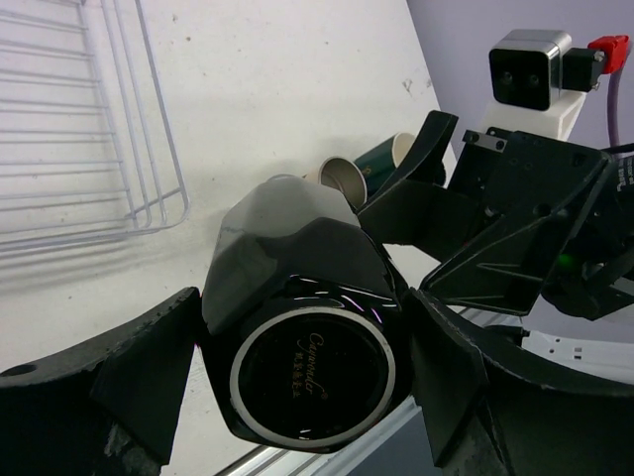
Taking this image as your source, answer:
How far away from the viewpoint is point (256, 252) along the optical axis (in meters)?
0.12

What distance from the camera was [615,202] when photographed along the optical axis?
0.27 metres

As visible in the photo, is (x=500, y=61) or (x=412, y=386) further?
(x=500, y=61)

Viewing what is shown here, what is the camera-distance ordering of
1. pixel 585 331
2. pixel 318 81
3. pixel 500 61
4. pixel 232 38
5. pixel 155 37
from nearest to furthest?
pixel 500 61 < pixel 155 37 < pixel 232 38 < pixel 318 81 < pixel 585 331

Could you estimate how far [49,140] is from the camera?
1.199ft

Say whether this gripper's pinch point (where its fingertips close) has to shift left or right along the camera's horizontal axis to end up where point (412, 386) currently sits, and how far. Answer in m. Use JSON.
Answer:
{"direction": "right", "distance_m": 0.032}

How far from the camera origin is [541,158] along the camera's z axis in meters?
0.23

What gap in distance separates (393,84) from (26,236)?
632 millimetres

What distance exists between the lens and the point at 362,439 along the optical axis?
511 mm

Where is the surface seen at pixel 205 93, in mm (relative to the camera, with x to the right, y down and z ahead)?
(-147, -184, 479)

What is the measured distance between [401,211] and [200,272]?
10.03 inches

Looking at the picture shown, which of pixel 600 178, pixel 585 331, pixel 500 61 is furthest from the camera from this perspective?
pixel 585 331

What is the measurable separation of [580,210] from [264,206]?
174 millimetres

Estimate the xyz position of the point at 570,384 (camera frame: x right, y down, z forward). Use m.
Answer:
(0.026, 0.015, 0.040)

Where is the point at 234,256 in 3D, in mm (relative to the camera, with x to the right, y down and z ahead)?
(-30, 5, 128)

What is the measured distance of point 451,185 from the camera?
0.29 metres

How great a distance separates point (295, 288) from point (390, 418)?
51.2cm

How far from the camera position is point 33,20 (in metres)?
0.38

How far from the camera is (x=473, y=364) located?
70 mm

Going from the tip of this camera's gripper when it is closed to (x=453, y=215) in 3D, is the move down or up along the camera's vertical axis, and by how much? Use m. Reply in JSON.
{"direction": "up", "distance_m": 0.043}

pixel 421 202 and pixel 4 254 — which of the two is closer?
pixel 421 202

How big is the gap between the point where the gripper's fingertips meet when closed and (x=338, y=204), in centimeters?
4.6

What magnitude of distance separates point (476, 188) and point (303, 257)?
0.662 feet

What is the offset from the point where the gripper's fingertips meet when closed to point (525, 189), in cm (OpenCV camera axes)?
(13.3, -5.6, 8.8)

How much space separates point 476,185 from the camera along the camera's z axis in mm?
279

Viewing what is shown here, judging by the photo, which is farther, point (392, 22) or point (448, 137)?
point (392, 22)

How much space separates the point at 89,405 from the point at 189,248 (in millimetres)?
376
